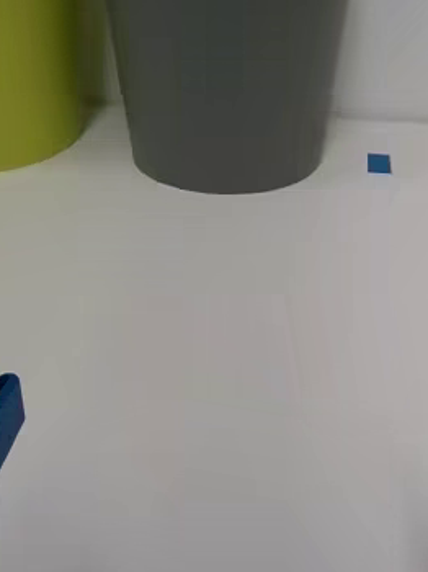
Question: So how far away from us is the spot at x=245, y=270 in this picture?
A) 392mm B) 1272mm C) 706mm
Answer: A) 392mm

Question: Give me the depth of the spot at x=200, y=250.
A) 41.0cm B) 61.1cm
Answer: A) 41.0cm

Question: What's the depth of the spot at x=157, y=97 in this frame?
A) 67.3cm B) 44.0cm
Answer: B) 44.0cm

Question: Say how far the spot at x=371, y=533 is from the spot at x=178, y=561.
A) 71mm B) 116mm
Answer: A) 71mm

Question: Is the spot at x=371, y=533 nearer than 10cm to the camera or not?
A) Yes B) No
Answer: B) No

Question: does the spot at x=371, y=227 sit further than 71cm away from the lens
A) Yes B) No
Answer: B) No

